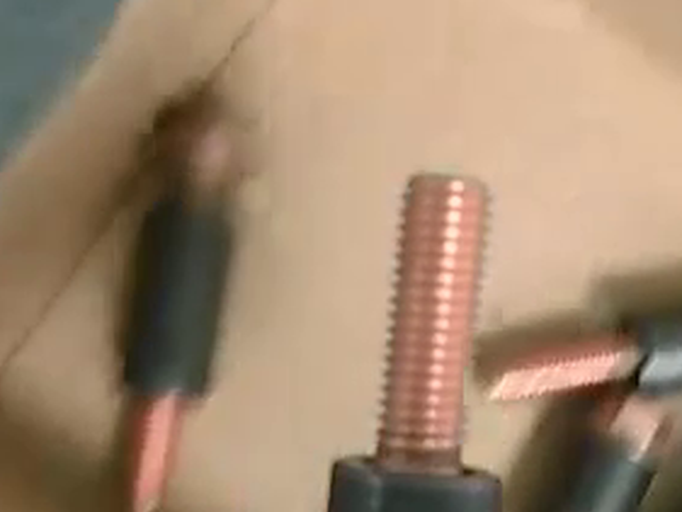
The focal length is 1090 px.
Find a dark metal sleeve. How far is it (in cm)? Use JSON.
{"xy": [185, 236], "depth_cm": 20.3}
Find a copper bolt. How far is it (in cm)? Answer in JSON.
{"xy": [442, 224], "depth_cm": 12.1}
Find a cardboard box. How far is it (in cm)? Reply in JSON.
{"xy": [518, 6], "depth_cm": 23.2}
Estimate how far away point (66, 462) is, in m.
0.212
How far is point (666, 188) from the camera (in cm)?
23.4
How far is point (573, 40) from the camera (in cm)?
23.3
